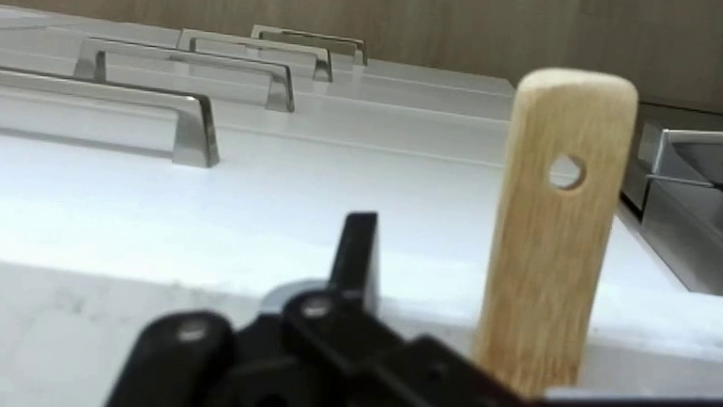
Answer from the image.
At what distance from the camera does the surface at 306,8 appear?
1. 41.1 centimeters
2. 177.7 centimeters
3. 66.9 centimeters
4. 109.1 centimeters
4
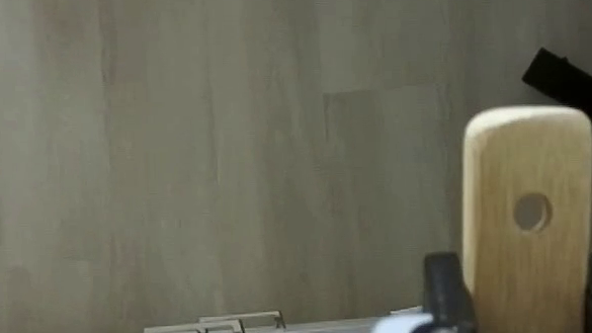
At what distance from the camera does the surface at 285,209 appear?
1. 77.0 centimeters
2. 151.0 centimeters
2
